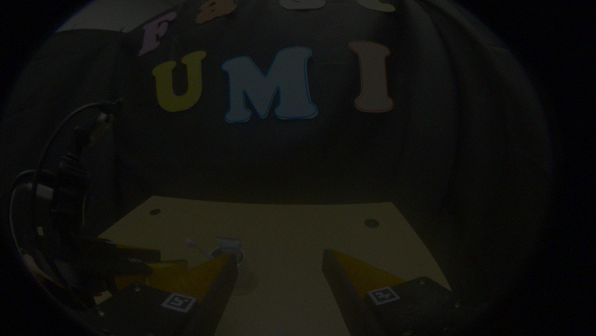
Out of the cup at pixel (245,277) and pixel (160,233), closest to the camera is the cup at pixel (245,277).
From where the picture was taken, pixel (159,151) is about 0.732 m away.
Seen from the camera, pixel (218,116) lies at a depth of 0.675 m.
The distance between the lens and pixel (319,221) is 0.602 m.
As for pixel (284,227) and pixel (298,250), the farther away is pixel (284,227).
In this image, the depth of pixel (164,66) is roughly 0.594 m.
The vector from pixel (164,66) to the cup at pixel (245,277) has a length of 1.009 m.
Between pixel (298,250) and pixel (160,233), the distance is 0.463 m.
